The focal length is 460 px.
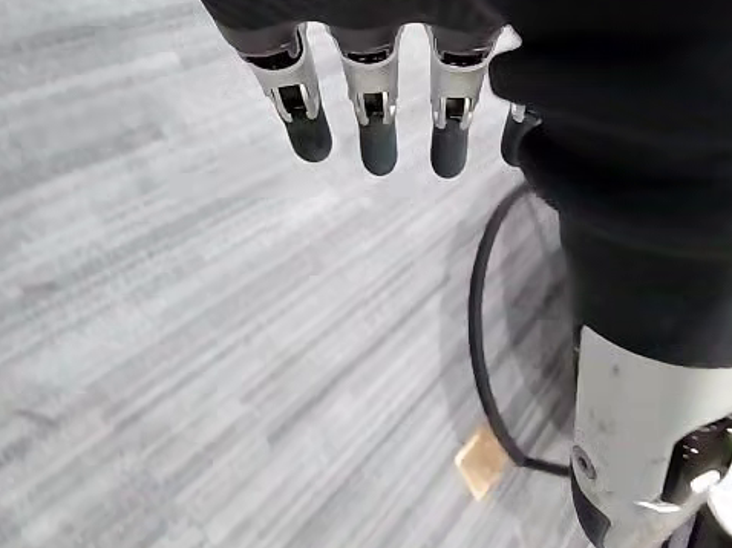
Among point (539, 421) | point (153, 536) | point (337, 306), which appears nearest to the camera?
point (153, 536)

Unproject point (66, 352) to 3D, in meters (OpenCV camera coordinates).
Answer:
(-0.313, 0.084, 0.536)

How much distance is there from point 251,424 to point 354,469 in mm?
182

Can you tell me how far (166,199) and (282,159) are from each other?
16.4 centimetres

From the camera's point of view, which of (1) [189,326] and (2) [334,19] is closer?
(2) [334,19]

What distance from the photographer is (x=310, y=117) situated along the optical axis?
158 millimetres

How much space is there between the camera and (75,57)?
0.56m

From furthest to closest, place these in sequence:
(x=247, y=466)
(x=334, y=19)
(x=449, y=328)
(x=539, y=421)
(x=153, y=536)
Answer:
(x=539, y=421), (x=449, y=328), (x=247, y=466), (x=153, y=536), (x=334, y=19)

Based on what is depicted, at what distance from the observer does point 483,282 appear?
2.915 ft

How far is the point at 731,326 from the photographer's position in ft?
0.21

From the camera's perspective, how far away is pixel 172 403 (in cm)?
58.6

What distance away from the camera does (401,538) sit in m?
0.74

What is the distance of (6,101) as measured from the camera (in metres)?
0.53

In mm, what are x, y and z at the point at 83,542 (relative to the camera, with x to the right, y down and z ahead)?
(-297, 287, 530)

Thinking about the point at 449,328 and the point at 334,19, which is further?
the point at 449,328

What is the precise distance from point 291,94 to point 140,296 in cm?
50.0

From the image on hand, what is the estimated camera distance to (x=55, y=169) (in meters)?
0.55

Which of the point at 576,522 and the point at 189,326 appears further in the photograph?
the point at 576,522

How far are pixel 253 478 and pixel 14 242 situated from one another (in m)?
0.38

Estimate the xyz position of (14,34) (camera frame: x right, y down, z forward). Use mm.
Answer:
(-361, -249, 538)

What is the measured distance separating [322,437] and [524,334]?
0.50m

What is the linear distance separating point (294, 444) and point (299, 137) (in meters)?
0.58

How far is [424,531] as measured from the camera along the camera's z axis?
77.0 centimetres
